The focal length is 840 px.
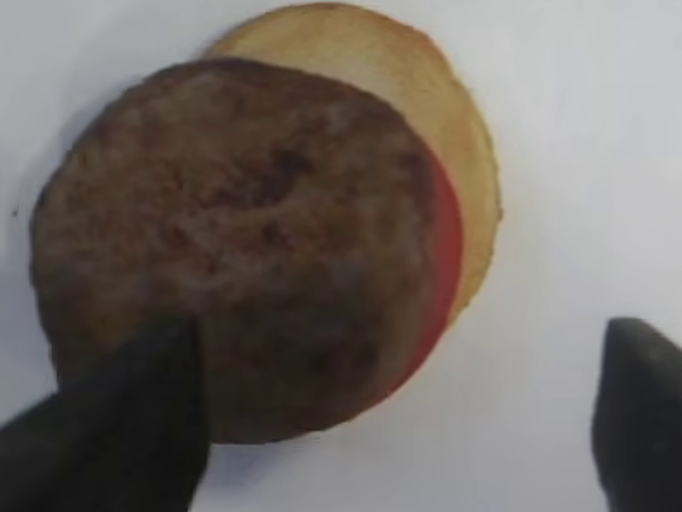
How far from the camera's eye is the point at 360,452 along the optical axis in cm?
23.7

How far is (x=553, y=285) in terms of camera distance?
229 millimetres

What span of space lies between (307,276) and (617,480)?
0.303 feet

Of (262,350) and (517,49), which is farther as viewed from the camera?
(517,49)

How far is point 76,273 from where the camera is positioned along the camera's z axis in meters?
0.19

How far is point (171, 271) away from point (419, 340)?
0.193 ft

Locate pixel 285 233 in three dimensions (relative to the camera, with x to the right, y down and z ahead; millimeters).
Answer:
(-12, -5, 187)

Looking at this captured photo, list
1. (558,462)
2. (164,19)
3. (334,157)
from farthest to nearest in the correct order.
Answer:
(558,462), (164,19), (334,157)

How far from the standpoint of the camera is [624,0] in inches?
8.47

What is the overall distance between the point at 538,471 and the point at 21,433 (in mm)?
180

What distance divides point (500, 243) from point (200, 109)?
9.1 centimetres

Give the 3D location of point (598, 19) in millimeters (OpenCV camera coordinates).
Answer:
(68, -63, 216)

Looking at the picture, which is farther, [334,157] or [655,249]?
[655,249]

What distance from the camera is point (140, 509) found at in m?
0.10

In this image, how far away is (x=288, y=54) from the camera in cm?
19.3

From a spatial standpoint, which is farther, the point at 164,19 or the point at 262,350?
the point at 164,19

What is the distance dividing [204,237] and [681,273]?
5.17 inches

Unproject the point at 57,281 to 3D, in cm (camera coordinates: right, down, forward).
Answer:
(-6.0, 0.5, 18.6)

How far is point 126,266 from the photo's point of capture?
0.19 metres

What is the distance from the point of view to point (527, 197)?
0.736 ft

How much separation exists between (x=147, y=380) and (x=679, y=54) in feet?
0.58

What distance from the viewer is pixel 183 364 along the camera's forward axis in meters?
0.11

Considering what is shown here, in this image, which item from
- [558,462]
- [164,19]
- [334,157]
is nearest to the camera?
[334,157]
